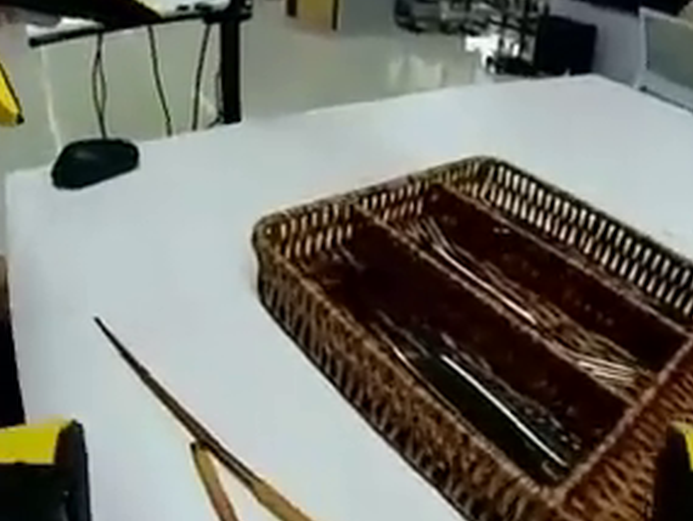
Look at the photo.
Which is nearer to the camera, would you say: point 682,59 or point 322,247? point 322,247
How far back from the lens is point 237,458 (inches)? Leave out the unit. 9.8
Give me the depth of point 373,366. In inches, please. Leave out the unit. 10.3
